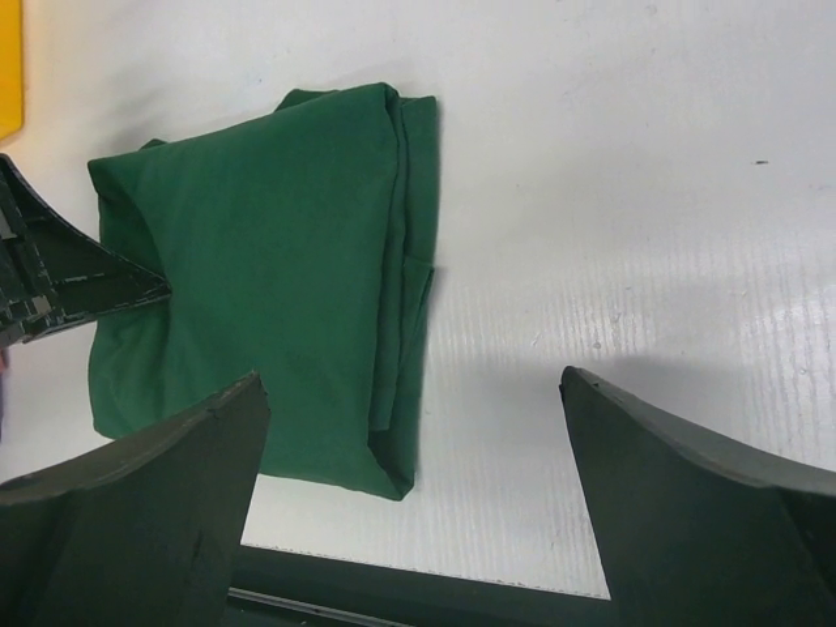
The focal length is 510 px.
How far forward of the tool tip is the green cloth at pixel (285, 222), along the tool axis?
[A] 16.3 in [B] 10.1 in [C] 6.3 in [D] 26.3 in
C
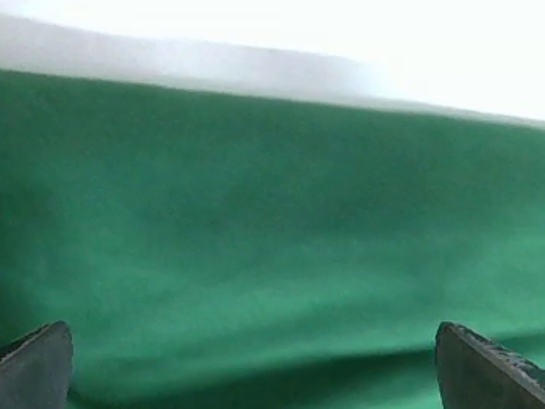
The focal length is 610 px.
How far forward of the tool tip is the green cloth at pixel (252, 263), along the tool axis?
0.6 in
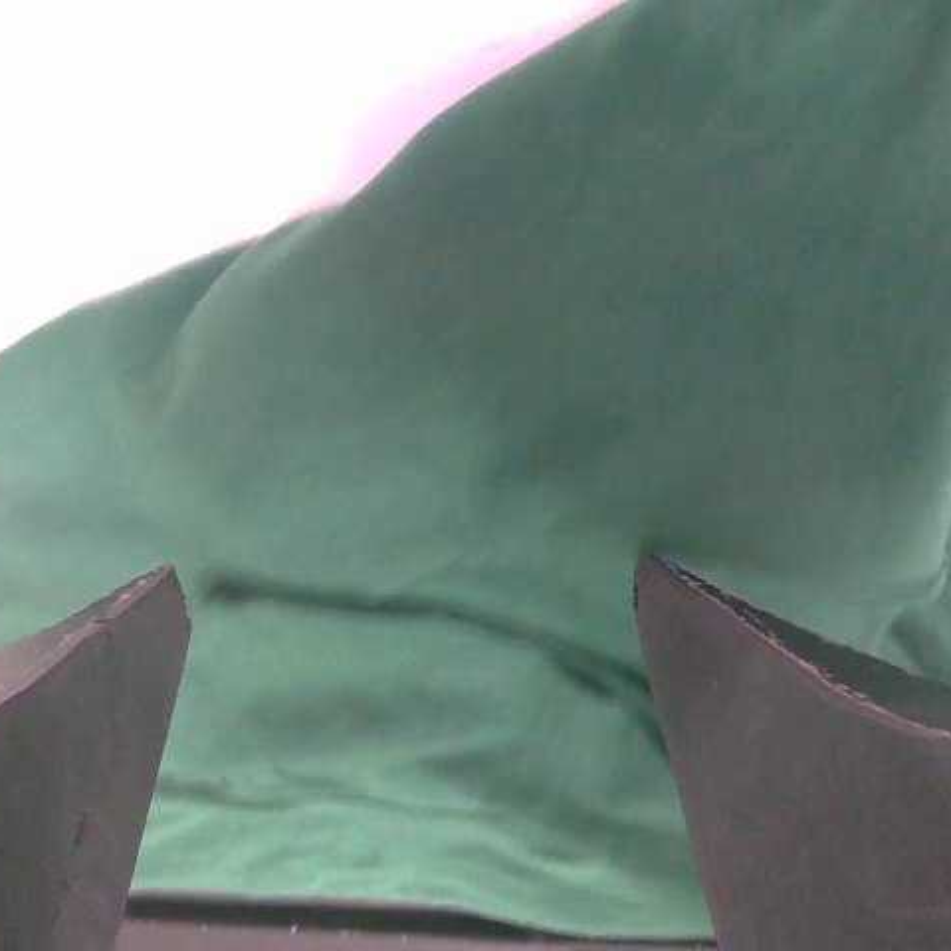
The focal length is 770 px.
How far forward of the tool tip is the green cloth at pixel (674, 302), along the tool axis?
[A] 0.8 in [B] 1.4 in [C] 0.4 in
B
